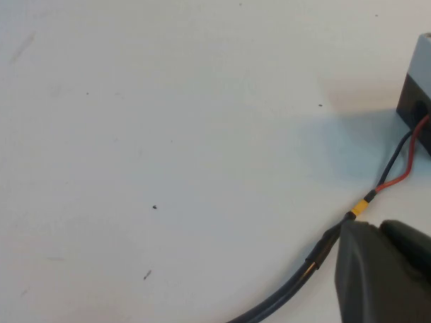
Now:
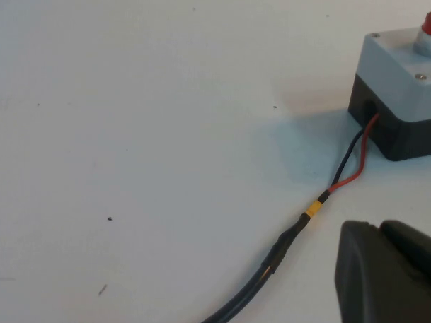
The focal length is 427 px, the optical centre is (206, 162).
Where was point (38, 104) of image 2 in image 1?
[87, 96]
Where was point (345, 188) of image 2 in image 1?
[391, 188]
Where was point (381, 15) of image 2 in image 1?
[430, 18]
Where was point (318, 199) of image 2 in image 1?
[364, 198]
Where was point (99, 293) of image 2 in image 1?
[144, 278]
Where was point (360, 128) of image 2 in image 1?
[408, 129]
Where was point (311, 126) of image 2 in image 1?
[357, 125]
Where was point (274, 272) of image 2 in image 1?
[318, 268]
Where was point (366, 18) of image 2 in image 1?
[416, 20]
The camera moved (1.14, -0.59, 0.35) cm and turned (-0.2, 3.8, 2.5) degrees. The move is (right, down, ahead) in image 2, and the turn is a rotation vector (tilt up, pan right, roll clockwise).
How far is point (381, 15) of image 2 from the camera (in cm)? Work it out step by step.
Match in image 1: (430, 18)
Lens distortion: small
Without the rotation = (430, 18) rotated by (0.2, -3.8, -2.5) degrees = (389, 12)
Disparity in x = 389 - 381 = 8 px, too small to triangulate
Depth ≈ 48.1 cm
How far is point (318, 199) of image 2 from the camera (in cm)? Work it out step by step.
Match in image 1: (364, 198)
Lens distortion: small
Without the rotation = (364, 198) rotated by (0.2, -3.8, -2.5) degrees = (334, 190)
Disparity in x = 334 - 318 = 16 px
Pixels from centre = 334 - 206 = 128 px
Depth = (focal length * move right - pixels from centre * move ahead) / disparity = (427 * 1.14 - 128 * 0.35) / 16 = (486.78 - 44.8) / 16 = 441.98 / 16 = 27.6 cm
